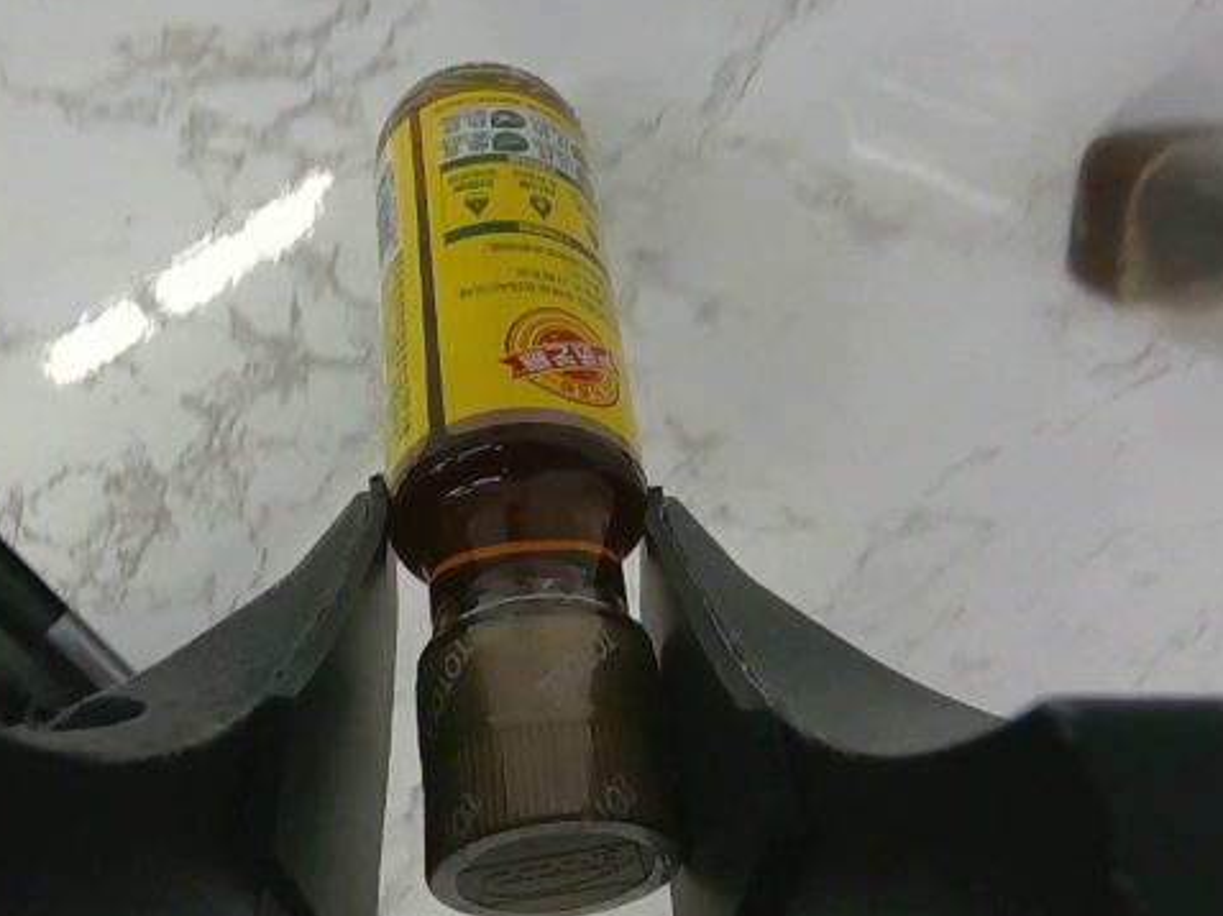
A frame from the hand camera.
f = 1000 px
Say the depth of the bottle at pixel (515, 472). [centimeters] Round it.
13
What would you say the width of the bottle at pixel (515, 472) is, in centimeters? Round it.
3
